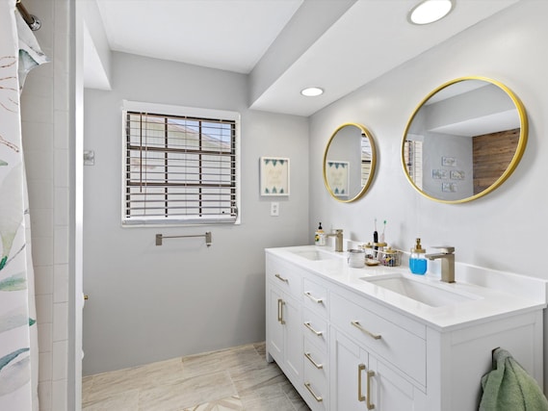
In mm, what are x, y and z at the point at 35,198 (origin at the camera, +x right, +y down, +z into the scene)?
(-848, -24, 1088)

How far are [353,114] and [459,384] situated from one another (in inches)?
67.9

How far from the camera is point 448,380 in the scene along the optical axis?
93 centimetres

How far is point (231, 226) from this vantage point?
2.55 metres

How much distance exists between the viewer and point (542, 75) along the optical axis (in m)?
1.13

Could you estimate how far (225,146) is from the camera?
2.55 metres

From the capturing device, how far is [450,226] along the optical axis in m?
1.48

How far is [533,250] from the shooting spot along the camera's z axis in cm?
117

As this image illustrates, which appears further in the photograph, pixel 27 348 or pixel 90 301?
pixel 90 301

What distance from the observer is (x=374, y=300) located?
120 cm

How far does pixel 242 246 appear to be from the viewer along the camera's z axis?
8.47 feet

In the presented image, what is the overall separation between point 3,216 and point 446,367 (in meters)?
1.34

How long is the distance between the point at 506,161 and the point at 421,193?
1.38 feet

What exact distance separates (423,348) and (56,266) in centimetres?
130

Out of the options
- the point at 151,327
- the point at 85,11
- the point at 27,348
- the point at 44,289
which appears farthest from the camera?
the point at 151,327

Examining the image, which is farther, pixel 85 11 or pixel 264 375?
pixel 264 375

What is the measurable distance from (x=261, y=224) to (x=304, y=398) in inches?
52.1

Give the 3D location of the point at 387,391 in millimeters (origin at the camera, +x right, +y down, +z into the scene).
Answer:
(432, 705, 1152)

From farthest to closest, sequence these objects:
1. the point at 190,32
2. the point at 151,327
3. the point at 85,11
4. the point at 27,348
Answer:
the point at 151,327
the point at 190,32
the point at 85,11
the point at 27,348

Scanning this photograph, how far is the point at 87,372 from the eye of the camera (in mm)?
2189

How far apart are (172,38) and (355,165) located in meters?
1.52

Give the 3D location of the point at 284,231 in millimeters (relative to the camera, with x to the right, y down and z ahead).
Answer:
(96, 233, 2724)
